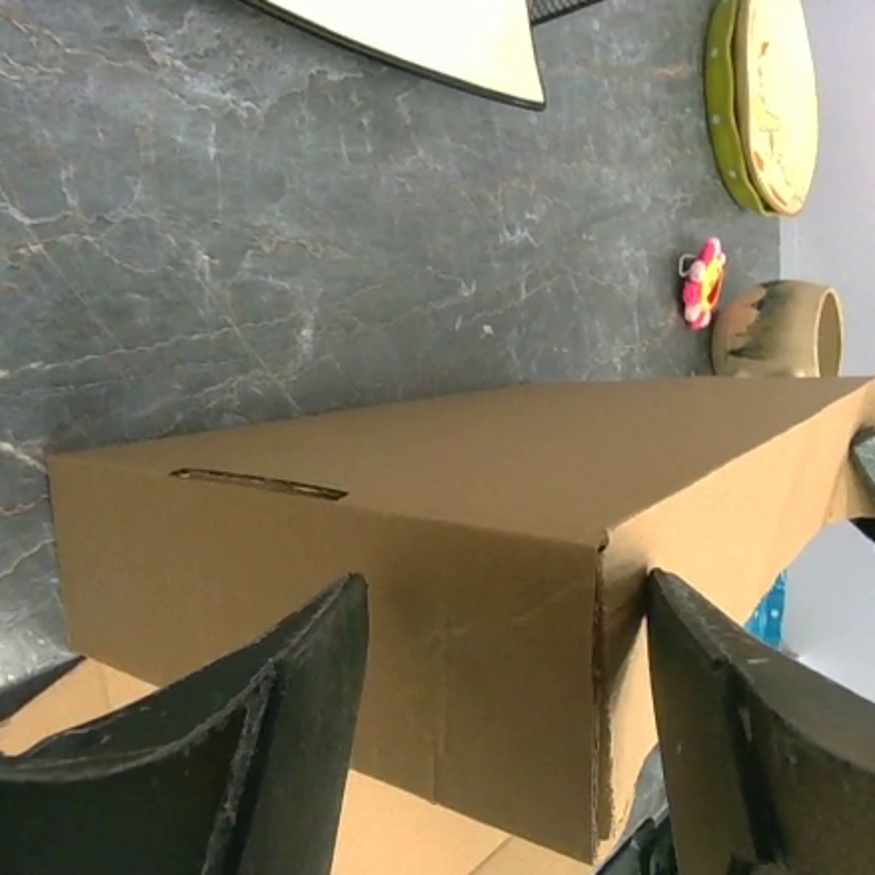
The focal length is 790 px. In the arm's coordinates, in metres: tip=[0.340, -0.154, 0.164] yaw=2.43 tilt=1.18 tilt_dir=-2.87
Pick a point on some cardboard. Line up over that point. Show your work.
Cardboard: at (504, 518)
Spot straight below the gripper: (102, 542)
Error right in the image: about -0.010 m, after correcting for the viewing angle (in raw pixels, the point is right of the landing spot)
Error up in the image: about 0.012 m
Image right, in the arm's axes = (cos(yaw), sin(yaw)) = (cos(2.43), sin(2.43)) = (-0.757, 0.653)
Image up, in the arm's axes = (-sin(yaw), cos(yaw)) = (-0.653, -0.757)
Move = error right * image right + error up * image up = -0.010 * (-0.757, 0.653) + 0.012 * (-0.653, -0.757) = (0.000, -0.016) m
Goal = tip + move = (0.340, -0.154) + (0.000, -0.016) = (0.340, -0.170) m
Length of the move = sqrt(0.000^2 + (-0.016)^2) = 0.016 m
Lined up before moving (within 0.02 m)? 0.016 < 0.02, so yes
